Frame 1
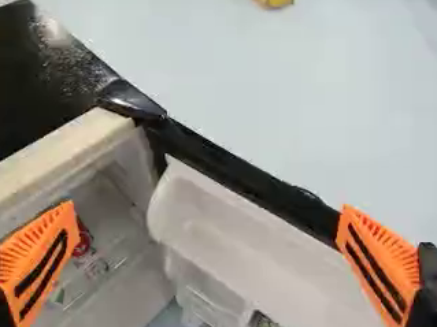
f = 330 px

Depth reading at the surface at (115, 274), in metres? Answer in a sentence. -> Looking through the camera, the surface at (115, 274) is about 0.83 m away.
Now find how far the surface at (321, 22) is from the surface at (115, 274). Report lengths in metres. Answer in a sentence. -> Measured in 3D, the distance from the surface at (115, 274) to the surface at (321, 22) is 1.82 m.
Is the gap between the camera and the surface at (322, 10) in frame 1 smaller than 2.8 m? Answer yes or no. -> yes
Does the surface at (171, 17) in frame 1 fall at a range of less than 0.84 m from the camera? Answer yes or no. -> no
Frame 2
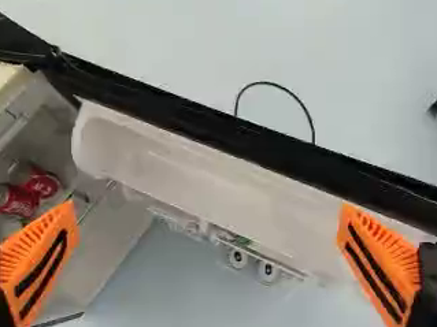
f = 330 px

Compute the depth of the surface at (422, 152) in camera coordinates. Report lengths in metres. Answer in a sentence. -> The estimated depth of the surface at (422, 152) from the camera is 1.13 m.
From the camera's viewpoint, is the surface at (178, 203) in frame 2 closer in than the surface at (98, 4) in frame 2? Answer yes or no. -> yes
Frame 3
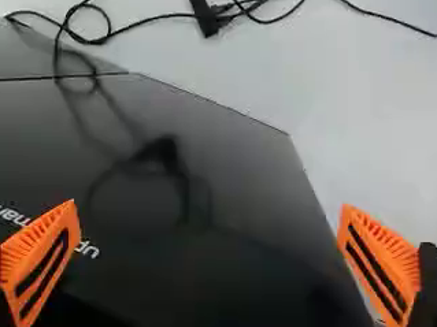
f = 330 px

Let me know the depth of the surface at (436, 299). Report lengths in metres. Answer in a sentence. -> Relative to the camera, the surface at (436, 299) sits at a depth of 0.12 m.
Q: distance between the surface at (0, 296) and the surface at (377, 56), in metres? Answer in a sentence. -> The surface at (0, 296) and the surface at (377, 56) sit about 0.93 m from each other.
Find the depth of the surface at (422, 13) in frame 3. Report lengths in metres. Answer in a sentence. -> Along the camera's viewing axis, the surface at (422, 13) in frame 3 is 0.80 m out.
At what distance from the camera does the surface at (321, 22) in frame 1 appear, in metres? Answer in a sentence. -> Along the camera's viewing axis, the surface at (321, 22) in frame 1 is 1.95 m out.
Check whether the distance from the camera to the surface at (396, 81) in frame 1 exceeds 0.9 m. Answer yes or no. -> yes
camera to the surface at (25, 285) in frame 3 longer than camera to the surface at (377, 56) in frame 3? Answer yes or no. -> no
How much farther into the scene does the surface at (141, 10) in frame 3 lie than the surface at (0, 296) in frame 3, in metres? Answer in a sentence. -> The difference in camera distance, the surface at (141, 10) in frame 3 minus the surface at (0, 296) in frame 3, is 0.75 m.
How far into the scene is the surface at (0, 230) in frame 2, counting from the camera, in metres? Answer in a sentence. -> From the lens, the surface at (0, 230) in frame 2 is about 0.68 m away.
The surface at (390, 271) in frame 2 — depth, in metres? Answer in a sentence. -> The surface at (390, 271) in frame 2 appears at a camera distance of 0.14 m.
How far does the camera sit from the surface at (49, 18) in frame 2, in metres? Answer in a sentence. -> From the lens, the surface at (49, 18) in frame 2 is about 1.40 m away.
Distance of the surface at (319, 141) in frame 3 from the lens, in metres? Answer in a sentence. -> The range from the camera to the surface at (319, 141) in frame 3 is 0.92 m.
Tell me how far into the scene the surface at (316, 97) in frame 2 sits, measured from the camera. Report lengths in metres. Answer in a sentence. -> From the lens, the surface at (316, 97) in frame 2 is about 1.21 m away.
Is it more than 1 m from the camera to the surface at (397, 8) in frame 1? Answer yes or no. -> yes
